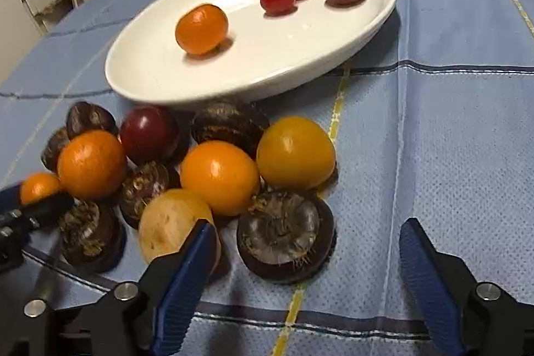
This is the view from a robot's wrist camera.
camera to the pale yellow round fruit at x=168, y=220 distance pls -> Estimated at 5.0 inches.
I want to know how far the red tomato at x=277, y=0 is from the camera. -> Its depth is about 11.0 inches.
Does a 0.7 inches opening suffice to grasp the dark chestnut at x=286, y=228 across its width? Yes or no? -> no
